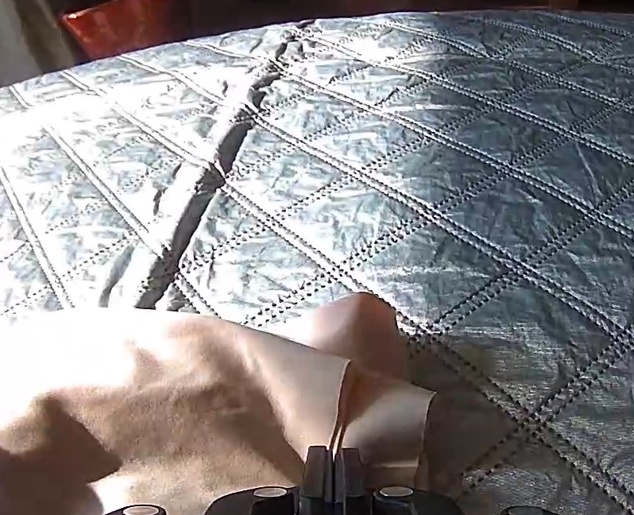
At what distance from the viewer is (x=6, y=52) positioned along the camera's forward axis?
42.02 inches

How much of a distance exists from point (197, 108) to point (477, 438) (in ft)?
0.992

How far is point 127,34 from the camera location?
3.145 feet

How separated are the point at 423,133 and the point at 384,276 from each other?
0.373ft

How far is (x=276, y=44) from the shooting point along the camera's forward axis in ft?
1.440

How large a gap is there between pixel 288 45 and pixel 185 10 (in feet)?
2.240

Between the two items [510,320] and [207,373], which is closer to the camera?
[207,373]

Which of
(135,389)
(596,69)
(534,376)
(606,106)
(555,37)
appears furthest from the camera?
(555,37)

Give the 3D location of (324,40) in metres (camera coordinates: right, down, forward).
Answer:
(0.005, -0.168, 0.438)

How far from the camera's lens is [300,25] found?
0.483 metres

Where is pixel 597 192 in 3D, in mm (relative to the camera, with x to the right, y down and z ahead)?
(126, -32, 248)

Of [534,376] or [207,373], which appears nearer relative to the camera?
[207,373]

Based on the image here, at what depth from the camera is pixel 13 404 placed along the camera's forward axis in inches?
6.00

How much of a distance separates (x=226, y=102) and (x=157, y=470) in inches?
11.37

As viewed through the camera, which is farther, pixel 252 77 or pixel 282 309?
pixel 252 77

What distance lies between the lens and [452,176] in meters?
0.276

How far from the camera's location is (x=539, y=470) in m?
0.157

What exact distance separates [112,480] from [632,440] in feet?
0.505

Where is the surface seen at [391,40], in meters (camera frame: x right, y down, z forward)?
(0.053, -0.159, 0.414)

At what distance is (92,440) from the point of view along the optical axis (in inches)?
5.98

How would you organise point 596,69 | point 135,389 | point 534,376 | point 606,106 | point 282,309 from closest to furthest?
point 135,389, point 534,376, point 282,309, point 606,106, point 596,69

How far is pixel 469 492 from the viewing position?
15.7 cm

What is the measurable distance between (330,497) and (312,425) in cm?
4.3
